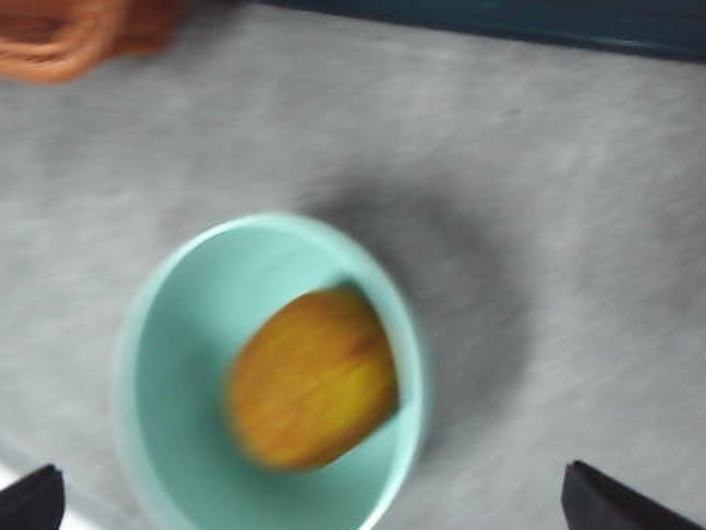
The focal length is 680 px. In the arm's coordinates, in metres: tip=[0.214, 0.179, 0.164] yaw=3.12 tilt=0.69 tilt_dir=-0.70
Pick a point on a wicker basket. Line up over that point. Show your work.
Wicker basket: at (27, 21)
Going straight down, the gripper lands at: (528, 422)
Error right in the picture ≈ -0.238 m
Error up in the picture ≈ 0.189 m
Picture right, in the arm's axes = (cos(yaw), sin(yaw)) = (cos(3.12), sin(3.12)) = (-1.000, 0.022)
Picture up, in the arm's axes = (-sin(yaw), cos(yaw)) = (-0.022, -1.000)
Move = error right · picture right + error up · picture up = -0.238 · (-1.000, 0.022) + 0.189 · (-0.022, -1.000) = (0.234, -0.194) m
Goal = tip + move = (0.214, 0.179) + (0.234, -0.194) = (0.448, -0.015) m
Distance to move = √(0.234² + (-0.194)²) = 0.304 m
Lined up before moving (within 0.02 m)? 0.304 ≥ 0.02, so no
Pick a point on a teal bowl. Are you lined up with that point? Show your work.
Teal bowl: at (252, 523)
Going straight down, the gripper lands at: (528, 422)
Error right in the picture ≈ -0.090 m
Error up in the picture ≈ -0.040 m
Picture right, in the arm's axes = (cos(yaw), sin(yaw)) = (cos(3.12), sin(3.12)) = (-1.000, 0.022)
Picture up, in the arm's axes = (-sin(yaw), cos(yaw)) = (-0.022, -1.000)
Move = error right · picture right + error up · picture up = -0.090 · (-1.000, 0.022) + (-0.040) · (-0.022, -1.000) = (0.091, 0.038) m
Goal = tip + move = (0.214, 0.179) + (0.091, 0.038) = (0.305, 0.217) m
Distance to move = √(0.091² + 0.038²) = 0.099 m
Lined up (within 0.02 m)? 0.099 ≥ 0.02, so no
